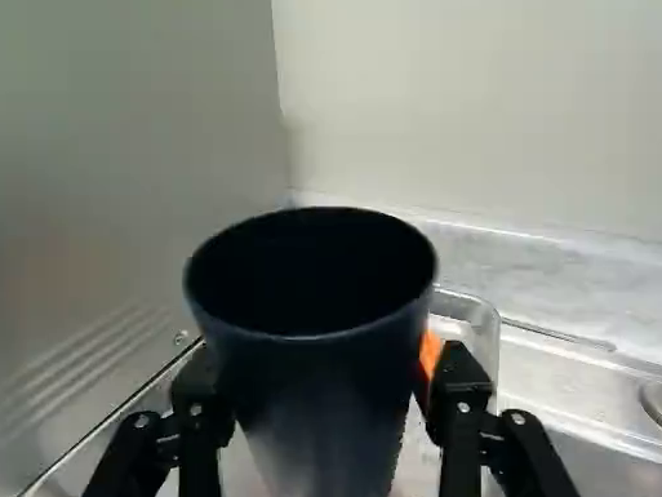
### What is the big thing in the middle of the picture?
A dark cup

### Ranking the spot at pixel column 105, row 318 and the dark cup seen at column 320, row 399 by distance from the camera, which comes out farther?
spot at pixel column 105, row 318

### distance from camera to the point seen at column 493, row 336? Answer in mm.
278

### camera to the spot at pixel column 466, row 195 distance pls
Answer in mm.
332

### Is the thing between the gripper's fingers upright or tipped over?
Upright

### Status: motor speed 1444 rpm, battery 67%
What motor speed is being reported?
1444 rpm

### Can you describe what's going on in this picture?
A black two-fingered gripper is holding a dark, tapered cup in front of the camera. Behind it are shiny metal surfaces, a clear or metallic tray-like container and a plain pale wall, with a bit of something orange showing beside the cup.

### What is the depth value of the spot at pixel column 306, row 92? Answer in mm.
362

